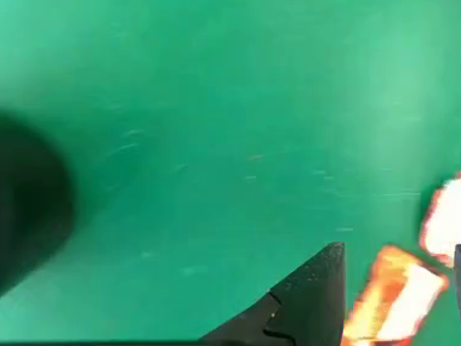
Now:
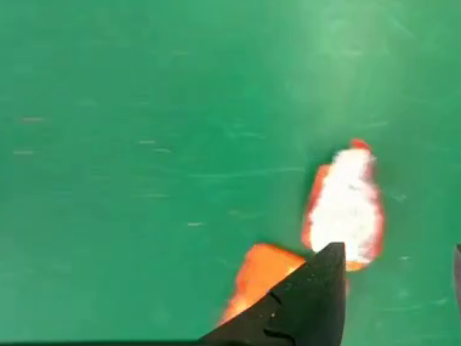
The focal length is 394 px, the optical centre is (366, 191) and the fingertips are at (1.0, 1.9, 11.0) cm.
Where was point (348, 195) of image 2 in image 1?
[455, 211]
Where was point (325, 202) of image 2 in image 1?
[438, 216]
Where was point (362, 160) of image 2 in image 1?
out of view
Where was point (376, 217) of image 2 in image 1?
out of view
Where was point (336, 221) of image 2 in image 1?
[448, 230]
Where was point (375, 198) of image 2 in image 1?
out of view
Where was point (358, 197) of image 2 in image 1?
out of view
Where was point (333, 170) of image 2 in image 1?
[444, 193]
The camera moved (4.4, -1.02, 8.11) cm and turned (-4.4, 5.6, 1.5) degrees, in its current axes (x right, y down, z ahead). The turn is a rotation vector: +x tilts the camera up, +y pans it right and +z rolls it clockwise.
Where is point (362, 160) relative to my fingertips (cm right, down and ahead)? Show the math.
Match in image 1: out of view, so can't triangulate
Estimated depth ≈ 18.4 cm
Right of the camera = (x − centre x) × depth / focal length = (362 − 366) × 18.4 / 394 = -0.2 cm
Down from the camera = (y − centre y) × depth / focal length = (160 − 191) × 18.4 / 394 = -1.4 cm
From the fingertips = (right, down, depth) − fingertips = (-0.2, -1.4, 18.4) − (1.0, 1.9, 11.0) = (-1.2, -3.3, 7.4) cm
If I closed now, would that point be between the fingertips? no
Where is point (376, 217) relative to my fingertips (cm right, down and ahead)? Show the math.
Match in image 1: out of view, so can't triangulate
Estimated depth ≈ 19.3 cm
Right of the camera = (x − centre x) × depth / focal length = (376 − 366) × 19.3 / 394 = 0.5 cm
Down from the camera = (y − centre y) × depth / focal length = (217 − 191) × 19.3 / 394 = 1.3 cm
From the fingertips = (right, down, depth) − fingertips = (0.5, 1.3, 19.3) − (1.0, 1.9, 11.0) = (-0.5, -0.6, 8.3) cm
If I closed now, would that point be between the fingertips? no
